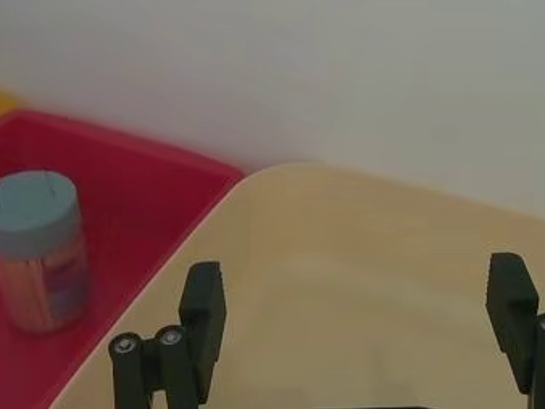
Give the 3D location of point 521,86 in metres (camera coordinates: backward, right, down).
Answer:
(-0.312, 0.128, -0.061)

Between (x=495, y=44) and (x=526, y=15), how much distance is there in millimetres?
21

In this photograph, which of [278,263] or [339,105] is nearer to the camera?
[339,105]

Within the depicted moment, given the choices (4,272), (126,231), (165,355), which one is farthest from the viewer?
(126,231)

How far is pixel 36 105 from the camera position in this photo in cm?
46.2

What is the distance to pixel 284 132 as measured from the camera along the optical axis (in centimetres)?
39.7

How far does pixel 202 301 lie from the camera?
6.46 inches

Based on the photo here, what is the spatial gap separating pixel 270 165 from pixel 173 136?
2.74 inches

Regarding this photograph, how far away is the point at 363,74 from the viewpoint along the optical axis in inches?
13.76

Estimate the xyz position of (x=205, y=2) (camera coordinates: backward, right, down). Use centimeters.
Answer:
(-36.5, -3.9, -11.9)

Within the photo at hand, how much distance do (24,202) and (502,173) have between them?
0.835ft

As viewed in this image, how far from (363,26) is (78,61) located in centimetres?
20.2

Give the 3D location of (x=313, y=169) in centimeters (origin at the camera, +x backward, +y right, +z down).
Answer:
(-38.5, 2.5, -2.1)

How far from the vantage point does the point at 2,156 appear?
0.425 meters

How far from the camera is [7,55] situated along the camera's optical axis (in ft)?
1.467

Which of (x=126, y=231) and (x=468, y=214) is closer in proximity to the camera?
(x=468, y=214)

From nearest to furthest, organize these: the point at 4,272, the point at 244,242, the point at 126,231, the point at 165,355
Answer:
1. the point at 165,355
2. the point at 4,272
3. the point at 244,242
4. the point at 126,231

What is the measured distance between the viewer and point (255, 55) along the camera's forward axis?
0.373 metres

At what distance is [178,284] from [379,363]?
127 mm

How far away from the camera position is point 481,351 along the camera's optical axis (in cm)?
37.1

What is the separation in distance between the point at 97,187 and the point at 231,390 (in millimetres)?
163

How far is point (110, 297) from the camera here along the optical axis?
386mm

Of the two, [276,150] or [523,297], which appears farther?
[276,150]
